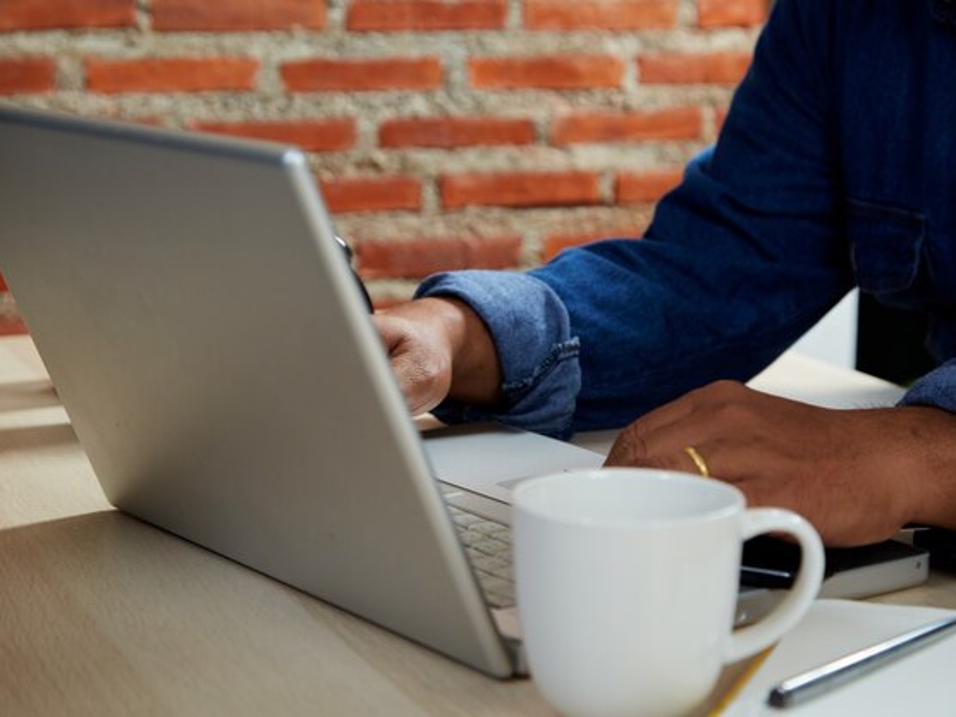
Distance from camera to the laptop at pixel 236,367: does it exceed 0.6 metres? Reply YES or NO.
YES
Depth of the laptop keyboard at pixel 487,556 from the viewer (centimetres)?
Its depth is about 119.4 centimetres.
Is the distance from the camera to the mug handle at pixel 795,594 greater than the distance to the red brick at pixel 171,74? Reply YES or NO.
NO
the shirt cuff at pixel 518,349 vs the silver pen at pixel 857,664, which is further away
The shirt cuff is farther.
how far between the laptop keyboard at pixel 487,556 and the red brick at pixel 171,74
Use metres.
Around 1.380 metres.
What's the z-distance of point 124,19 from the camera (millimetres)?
Roughly 2433 millimetres from the viewpoint.
